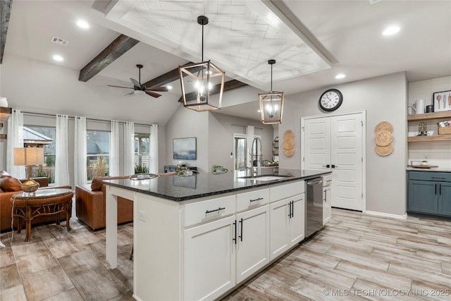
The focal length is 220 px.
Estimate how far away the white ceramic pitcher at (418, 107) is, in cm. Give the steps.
Opposite edges: (419, 99), (419, 114)
Physical span: about 29.9 cm
Span in pixels = 114 - 99 = 15 px
Distance from the camera = focal length * physical span / span in pixels = 220 * 29.9 / 15 = 438.5 cm
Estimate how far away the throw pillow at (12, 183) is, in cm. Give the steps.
Opposite edges: (0, 184), (21, 184)
Physical span: about 33.8 cm
Span in pixels = 21 - 0 = 21 px
Distance from the camera = focal length * physical span / span in pixels = 220 * 33.8 / 21 = 354.1 cm
